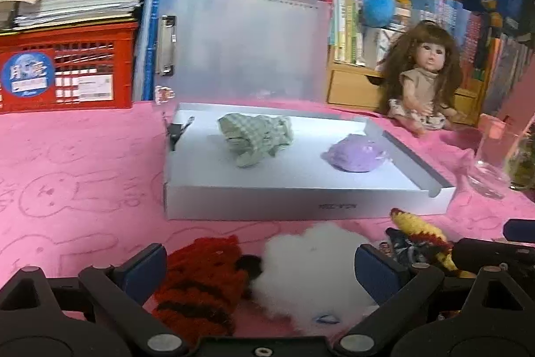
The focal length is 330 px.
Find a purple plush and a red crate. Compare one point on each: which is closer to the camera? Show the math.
Purple plush: at (356, 154), depth ≈ 38.4 cm
Red crate: at (89, 50), depth ≈ 45.3 cm
Depths: 38.4 < 45.3
Closer to the camera: purple plush
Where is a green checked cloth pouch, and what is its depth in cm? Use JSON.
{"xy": [253, 137], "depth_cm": 36.6}
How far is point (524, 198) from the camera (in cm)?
41.1
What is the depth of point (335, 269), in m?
0.191
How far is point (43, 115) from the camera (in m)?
0.442
